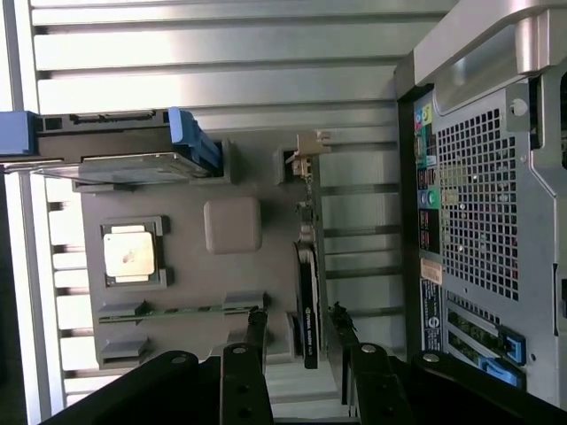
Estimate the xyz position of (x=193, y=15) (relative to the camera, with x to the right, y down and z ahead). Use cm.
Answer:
(-8.2, -18.5, 31.8)

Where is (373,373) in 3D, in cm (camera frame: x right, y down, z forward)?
(2.4, 4.1, 9.1)

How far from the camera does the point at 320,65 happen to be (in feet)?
1.06

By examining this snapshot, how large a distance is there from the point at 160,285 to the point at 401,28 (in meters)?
0.32

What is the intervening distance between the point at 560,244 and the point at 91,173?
0.861ft

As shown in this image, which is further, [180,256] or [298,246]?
[180,256]

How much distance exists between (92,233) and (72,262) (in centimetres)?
3.8

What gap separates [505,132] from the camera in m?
0.19

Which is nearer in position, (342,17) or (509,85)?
(509,85)

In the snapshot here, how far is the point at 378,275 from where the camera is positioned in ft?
1.09

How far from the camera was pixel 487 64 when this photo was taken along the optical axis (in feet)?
0.67

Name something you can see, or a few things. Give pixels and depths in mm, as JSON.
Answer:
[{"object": "square processor", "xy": [128, 253], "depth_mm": 303}, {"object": "grey tray", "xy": [185, 257], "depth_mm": 320}, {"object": "gpu", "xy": [307, 302], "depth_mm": 250}]

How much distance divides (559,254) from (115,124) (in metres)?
0.22

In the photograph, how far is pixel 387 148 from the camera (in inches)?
12.91

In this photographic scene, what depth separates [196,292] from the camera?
32.2cm

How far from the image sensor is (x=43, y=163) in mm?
170

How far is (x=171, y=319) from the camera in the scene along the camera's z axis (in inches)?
12.66

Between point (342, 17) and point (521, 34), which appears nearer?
point (521, 34)
